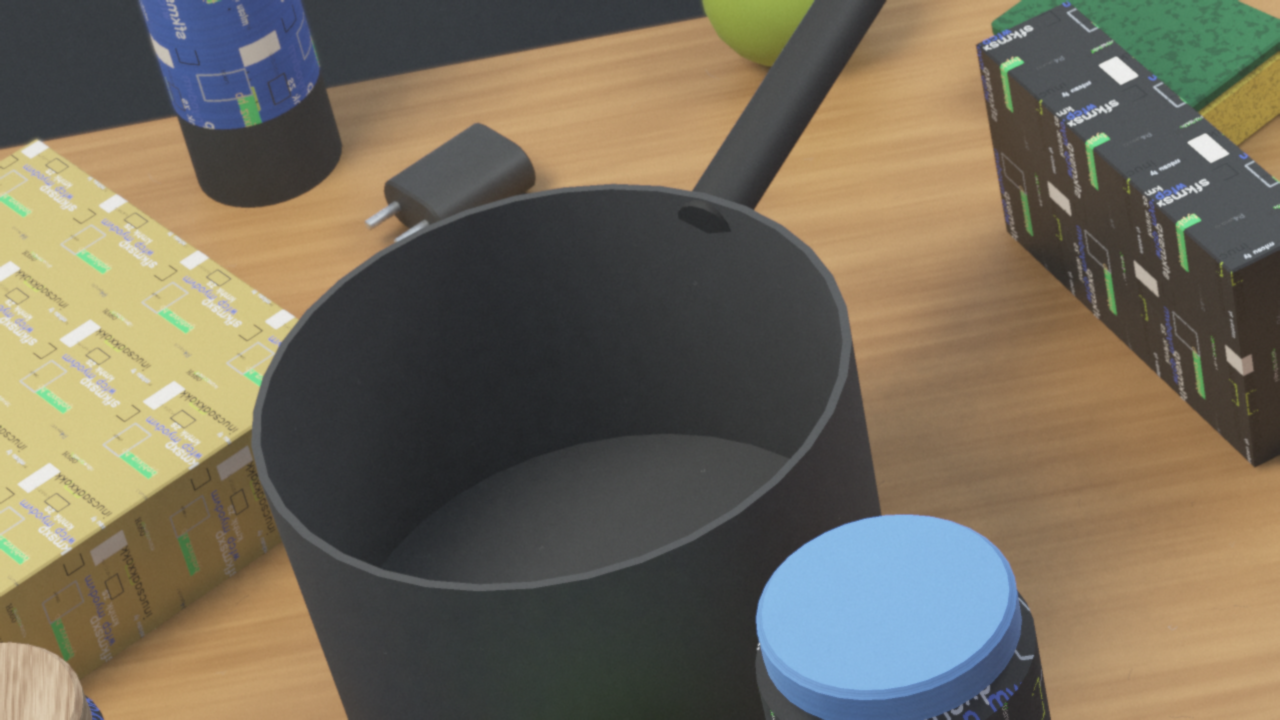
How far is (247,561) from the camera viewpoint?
150.1 cm

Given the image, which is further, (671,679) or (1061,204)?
(1061,204)

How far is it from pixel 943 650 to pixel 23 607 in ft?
1.265

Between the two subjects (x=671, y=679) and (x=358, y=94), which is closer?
(x=671, y=679)

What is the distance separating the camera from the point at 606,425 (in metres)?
1.509

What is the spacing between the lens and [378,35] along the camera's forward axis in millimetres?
3245

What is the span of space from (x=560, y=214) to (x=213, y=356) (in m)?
0.148

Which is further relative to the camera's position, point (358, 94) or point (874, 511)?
point (358, 94)

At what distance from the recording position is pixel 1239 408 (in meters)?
1.432

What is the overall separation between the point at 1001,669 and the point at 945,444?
0.285 m

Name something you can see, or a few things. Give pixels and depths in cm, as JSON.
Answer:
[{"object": "pot", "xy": [574, 437], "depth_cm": 151.1}, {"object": "box", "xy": [1142, 216], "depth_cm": 143.6}]

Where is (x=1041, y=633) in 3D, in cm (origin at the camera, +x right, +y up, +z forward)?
(13.4, -9.1, 140.2)

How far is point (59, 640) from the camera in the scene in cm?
145.8

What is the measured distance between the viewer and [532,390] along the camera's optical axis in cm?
149.5

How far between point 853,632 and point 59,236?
0.483m

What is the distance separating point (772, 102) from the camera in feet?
4.750

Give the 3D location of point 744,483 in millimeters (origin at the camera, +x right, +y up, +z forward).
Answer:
(37, -44, 1481)

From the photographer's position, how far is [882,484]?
147.3 centimetres
